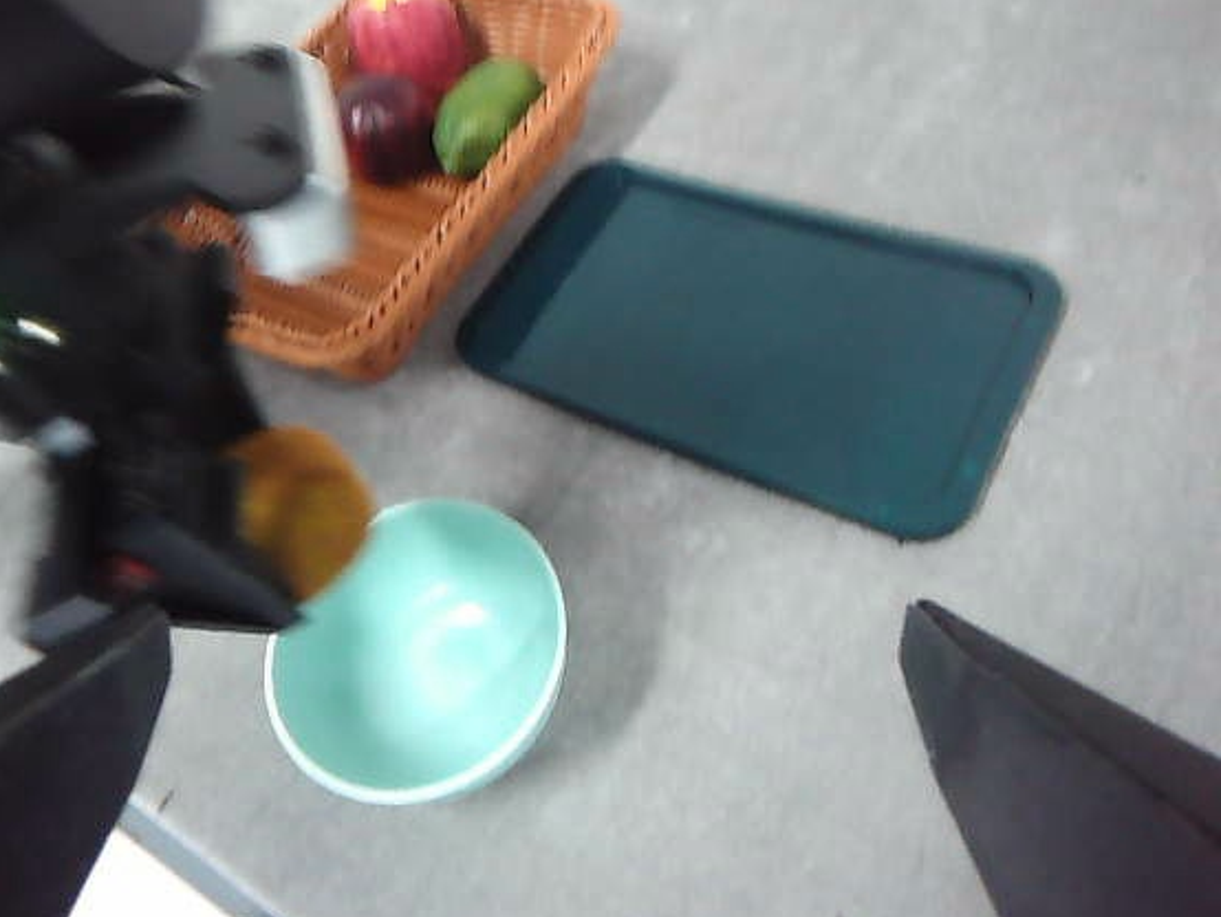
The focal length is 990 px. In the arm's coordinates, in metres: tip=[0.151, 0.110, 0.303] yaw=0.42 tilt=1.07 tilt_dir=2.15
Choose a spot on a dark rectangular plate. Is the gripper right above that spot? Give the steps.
Dark rectangular plate: pixel (772, 342)
Going straight down, the gripper lands: below the image
Gap right in the image ≈ 0.046 m
Gap up in the image ≈ 0.272 m
Image right, in the arm's axes = (cos(yaw), sin(yaw)) = (cos(0.42), sin(0.42)) = (0.913, 0.408)
Image up, in the arm's axes = (-sin(yaw), cos(yaw)) = (-0.408, 0.913)
Move = gap right × image right + gap up × image up = 0.046 × (0.913, 0.408) + 0.272 × (-0.408, 0.913) = (-0.069, 0.267) m
Goal = tip + move = (0.151, 0.110) + (-0.069, 0.267) = (0.082, 0.377) m
Distance to move = √((-0.069)² + 0.267²) = 0.276 m
Lined up (within 0.02 m)? 0.276 ≥ 0.02, so no
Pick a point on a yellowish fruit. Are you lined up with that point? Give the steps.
Yellowish fruit: pixel (303, 510)
Going straight down, the gripper lands: below the image
Gap right in the image ≈ -0.106 m
Gap up in the image ≈ 0.109 m
Image right, in the arm's axes = (cos(yaw), sin(yaw)) = (cos(0.42), sin(0.42)) = (0.913, 0.408)
Image up, in the arm's axes = (-sin(yaw), cos(yaw)) = (-0.408, 0.913)
Move = gap right × image right + gap up × image up = -0.106 × (0.913, 0.408) + 0.109 × (-0.408, 0.913) = (-0.141, 0.056) m
Goal = tip + move = (0.151, 0.110) + (-0.141, 0.056) = (0.010, 0.166) m
Distance to move = √((-0.141)² + 0.056²) = 0.152 m
Lined up (within 0.02 m)? 0.152 ≥ 0.02, so no
